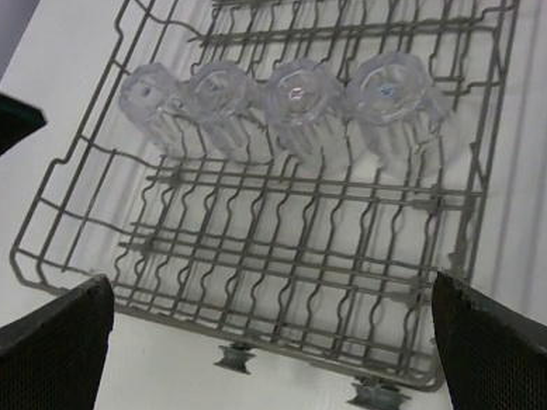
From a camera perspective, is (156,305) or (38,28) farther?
(38,28)

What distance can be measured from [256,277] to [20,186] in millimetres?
411

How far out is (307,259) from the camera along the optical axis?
50.9cm

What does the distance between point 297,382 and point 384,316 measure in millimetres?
94

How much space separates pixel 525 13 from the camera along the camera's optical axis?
513 millimetres

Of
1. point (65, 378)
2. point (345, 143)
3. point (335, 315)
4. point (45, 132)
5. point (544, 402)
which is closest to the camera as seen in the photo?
point (544, 402)

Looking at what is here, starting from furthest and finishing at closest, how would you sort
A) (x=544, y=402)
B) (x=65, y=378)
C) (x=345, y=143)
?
(x=345, y=143), (x=65, y=378), (x=544, y=402)

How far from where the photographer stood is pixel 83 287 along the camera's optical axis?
0.134 metres

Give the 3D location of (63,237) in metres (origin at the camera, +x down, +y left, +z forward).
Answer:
(0.040, 0.255, 0.668)

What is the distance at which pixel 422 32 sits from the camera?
0.553 meters

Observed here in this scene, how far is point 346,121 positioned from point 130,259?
0.280 meters

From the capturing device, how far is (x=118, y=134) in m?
0.701

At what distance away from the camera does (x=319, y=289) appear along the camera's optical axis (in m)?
0.491

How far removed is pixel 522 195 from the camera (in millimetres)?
447

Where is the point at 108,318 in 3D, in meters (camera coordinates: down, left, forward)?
(0.030, 0.043, 0.144)

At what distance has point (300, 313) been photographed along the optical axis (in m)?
0.489

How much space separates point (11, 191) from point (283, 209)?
42.5cm

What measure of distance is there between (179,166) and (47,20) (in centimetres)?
45.8

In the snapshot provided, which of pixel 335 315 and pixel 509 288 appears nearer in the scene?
pixel 509 288

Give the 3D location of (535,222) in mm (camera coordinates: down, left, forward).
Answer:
(14, -208, 434)

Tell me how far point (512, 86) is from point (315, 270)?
0.794 feet

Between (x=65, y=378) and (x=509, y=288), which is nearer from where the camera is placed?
(x=65, y=378)

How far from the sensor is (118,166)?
2.217 ft
